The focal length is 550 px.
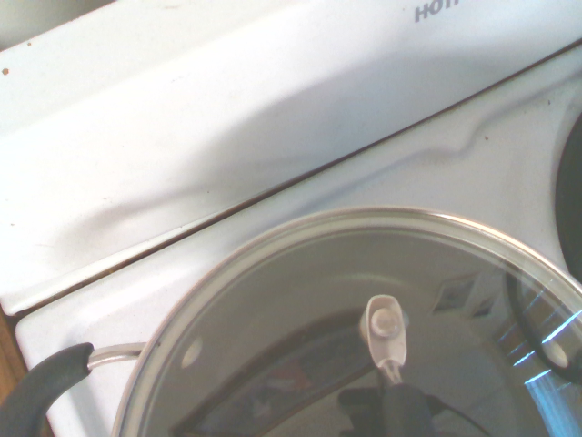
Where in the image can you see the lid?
(273, 337)

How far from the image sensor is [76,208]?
23.0 centimetres

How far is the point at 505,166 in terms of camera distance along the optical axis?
31.7cm

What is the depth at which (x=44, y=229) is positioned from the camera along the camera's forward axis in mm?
232

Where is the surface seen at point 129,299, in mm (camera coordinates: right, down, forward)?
(-85, 45, 288)

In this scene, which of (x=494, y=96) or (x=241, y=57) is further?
(x=494, y=96)

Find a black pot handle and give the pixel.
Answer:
[41,397]

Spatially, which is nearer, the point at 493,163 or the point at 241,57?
the point at 241,57

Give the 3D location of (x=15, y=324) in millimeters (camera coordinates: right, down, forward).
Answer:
(-138, 56, 278)

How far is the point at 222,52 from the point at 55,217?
98 millimetres

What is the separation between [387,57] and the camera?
9.53 inches

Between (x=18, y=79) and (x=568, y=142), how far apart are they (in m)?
0.28

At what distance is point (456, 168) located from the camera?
1.037 feet

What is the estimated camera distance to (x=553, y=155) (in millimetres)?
318

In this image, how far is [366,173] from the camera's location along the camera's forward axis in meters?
0.31

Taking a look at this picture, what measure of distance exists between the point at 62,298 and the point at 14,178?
0.10 meters

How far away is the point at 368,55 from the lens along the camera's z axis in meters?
0.23

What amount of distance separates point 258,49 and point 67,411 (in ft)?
0.64
